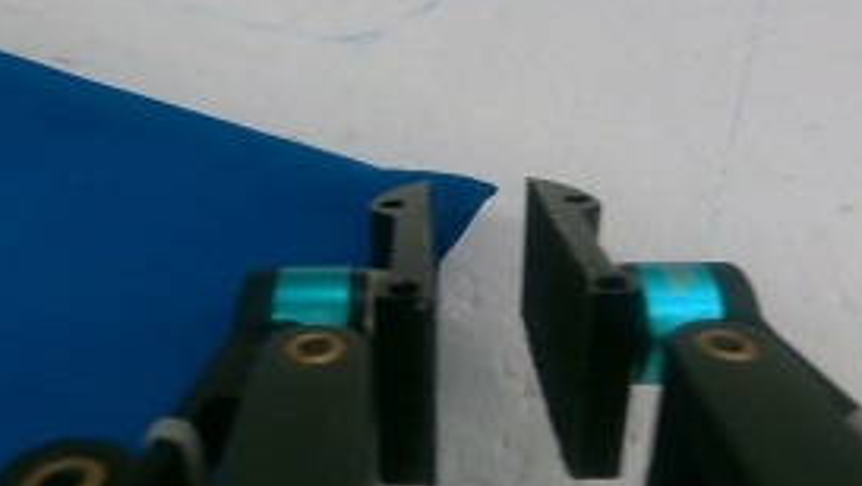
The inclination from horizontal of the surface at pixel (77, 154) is 2 deg.
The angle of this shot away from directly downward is 26 deg.
